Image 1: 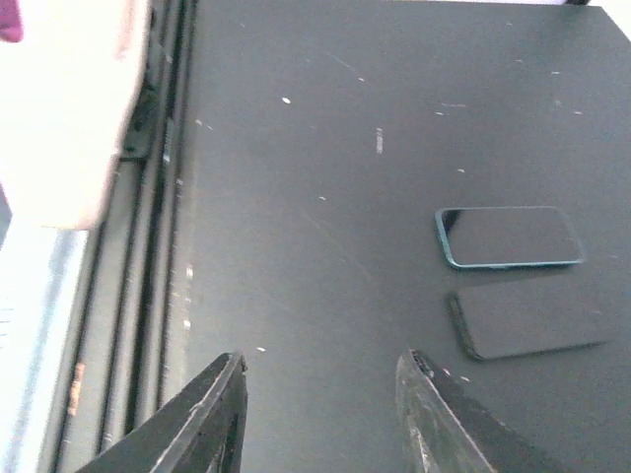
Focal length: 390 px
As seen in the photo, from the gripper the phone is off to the right.
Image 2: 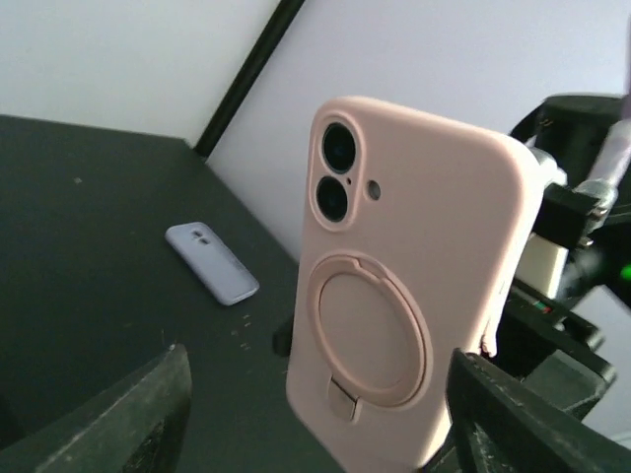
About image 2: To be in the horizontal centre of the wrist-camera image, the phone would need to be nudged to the left.
